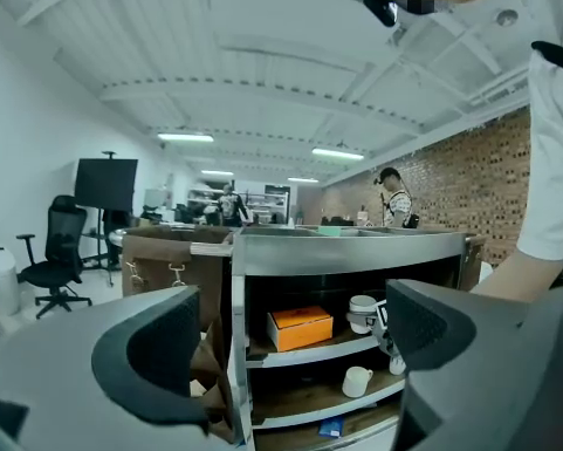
Q: How far away does the orange box at (x=300, y=327) sit from the point where this was shot?
A: Looks like 0.44 m.
Q: For pixel (x=313, y=199) and pixel (x=208, y=87), whose distance to the camera is larger?
A: Probably pixel (x=313, y=199).
Q: Pixel (x=323, y=88) vs pixel (x=184, y=104), which is nearer the lens?
A: Pixel (x=323, y=88) sits closer.
Q: Depth estimate for pixel (x=316, y=266), please.
A: Around 0.36 m.
